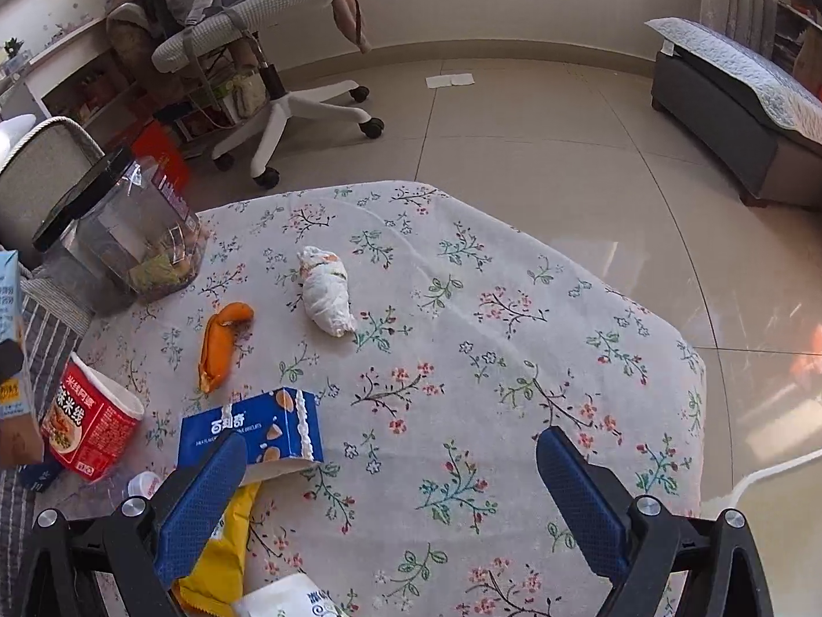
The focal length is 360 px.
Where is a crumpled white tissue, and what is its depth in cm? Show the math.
Location: (326, 293)
Edge pixels: (301, 295), (348, 288)
Apparent size = √((348 − 301)² + (295 − 288)²) = 48 px
Physical size ≈ 3.6 cm
Depth = focal length × physical size / apparent size = 360 × 3.6 / 48 = 27.0 cm
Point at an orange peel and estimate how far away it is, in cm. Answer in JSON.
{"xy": [219, 343], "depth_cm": 26.0}
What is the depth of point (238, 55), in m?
0.927
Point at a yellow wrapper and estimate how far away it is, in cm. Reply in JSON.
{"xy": [223, 551], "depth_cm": 17.7}
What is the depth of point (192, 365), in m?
0.284
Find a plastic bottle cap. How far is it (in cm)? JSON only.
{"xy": [141, 482], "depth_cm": 19.5}
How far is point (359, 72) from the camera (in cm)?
125.5
